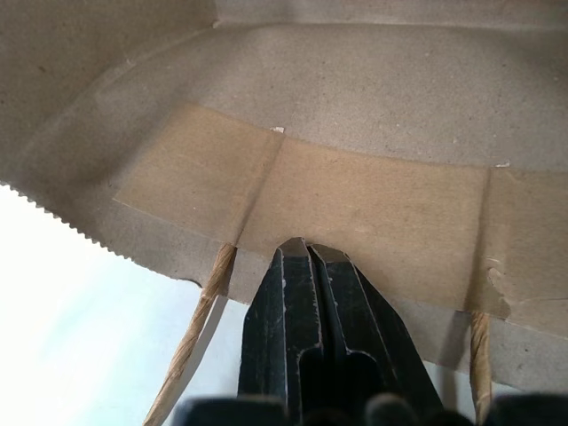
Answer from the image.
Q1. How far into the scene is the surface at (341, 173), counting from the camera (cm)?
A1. 11.7 cm

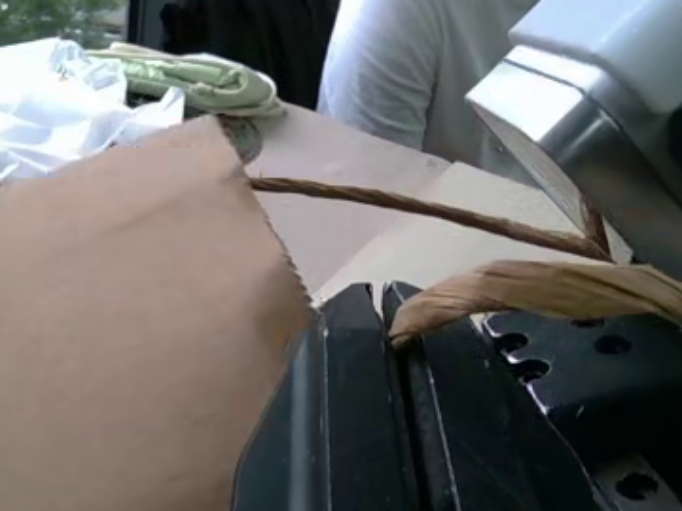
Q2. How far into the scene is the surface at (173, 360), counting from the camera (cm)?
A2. 10.4 cm

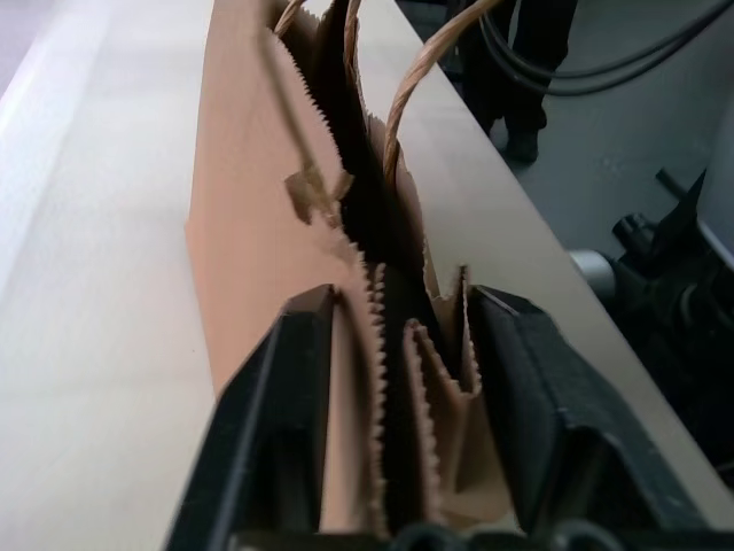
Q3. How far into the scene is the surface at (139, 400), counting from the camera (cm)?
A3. 19.4 cm

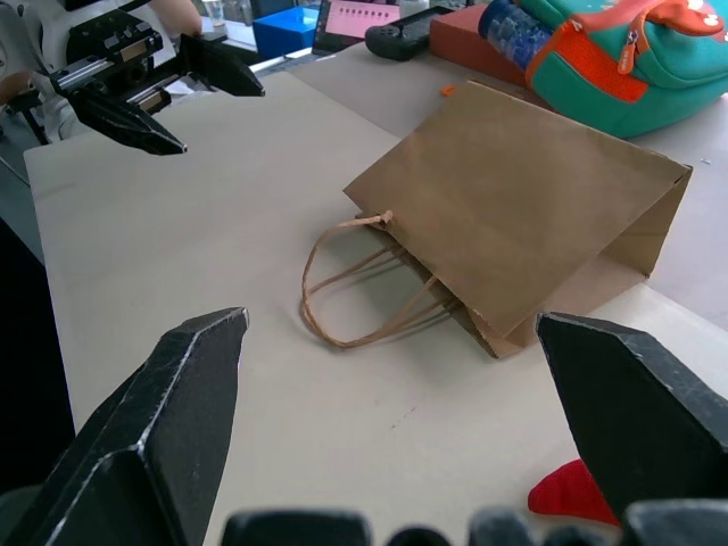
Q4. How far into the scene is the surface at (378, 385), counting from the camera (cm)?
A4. 28.0 cm

